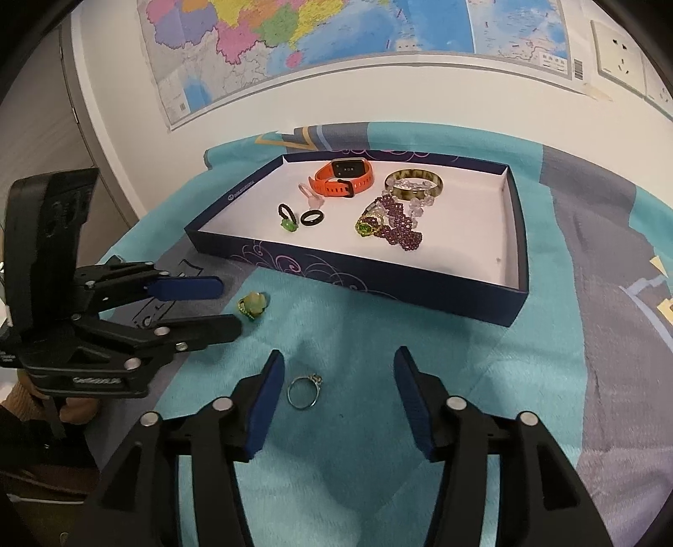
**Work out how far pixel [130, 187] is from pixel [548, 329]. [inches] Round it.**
63 inches

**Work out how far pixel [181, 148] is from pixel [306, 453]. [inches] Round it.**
32 inches

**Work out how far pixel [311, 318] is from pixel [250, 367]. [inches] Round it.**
2 inches

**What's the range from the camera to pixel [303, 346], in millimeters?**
151 millimeters

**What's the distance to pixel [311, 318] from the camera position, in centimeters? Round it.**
16 centimeters

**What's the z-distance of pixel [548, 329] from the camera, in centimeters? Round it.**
12 centimeters

